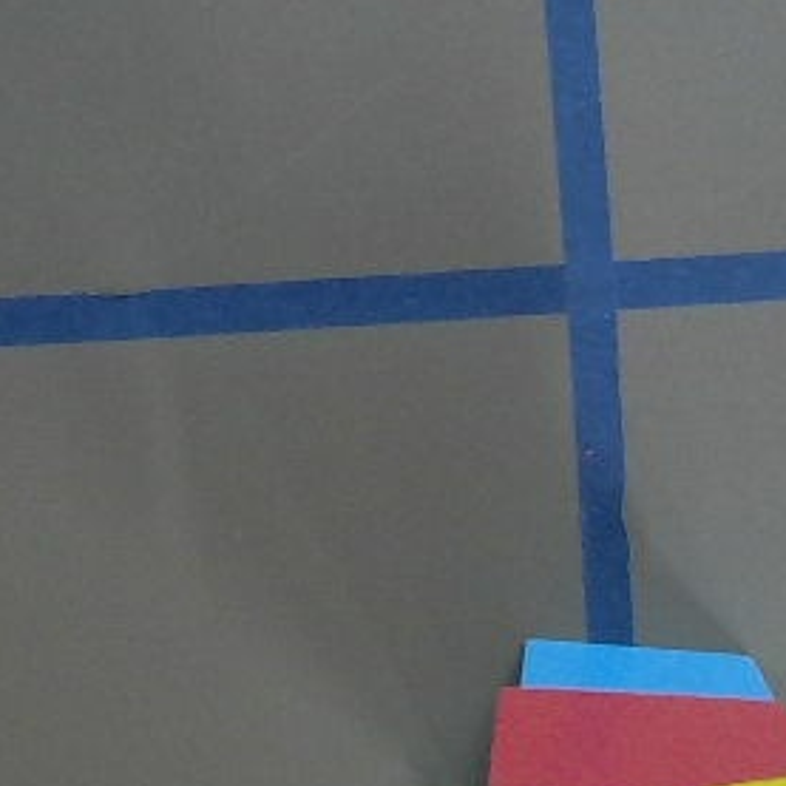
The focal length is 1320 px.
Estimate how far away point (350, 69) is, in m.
0.263
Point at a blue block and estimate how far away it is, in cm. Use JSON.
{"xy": [560, 665], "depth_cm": 25.8}
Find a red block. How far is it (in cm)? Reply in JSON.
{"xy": [571, 750], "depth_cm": 19.9}
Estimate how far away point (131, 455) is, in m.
0.270
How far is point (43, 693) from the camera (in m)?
0.275
